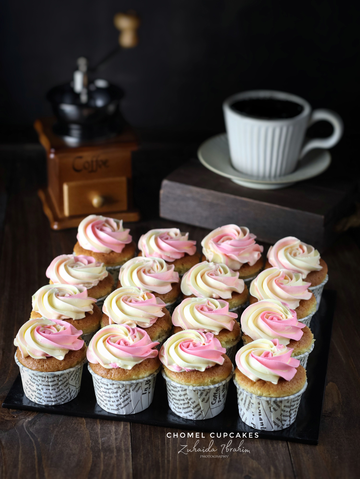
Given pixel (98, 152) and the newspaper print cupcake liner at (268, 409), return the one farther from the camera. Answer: pixel (98, 152)
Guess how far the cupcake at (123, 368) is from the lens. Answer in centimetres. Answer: 70.0 cm
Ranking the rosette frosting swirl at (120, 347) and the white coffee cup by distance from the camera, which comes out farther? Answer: the white coffee cup
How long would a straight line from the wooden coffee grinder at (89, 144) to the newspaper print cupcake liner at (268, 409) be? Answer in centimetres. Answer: 37.5 cm
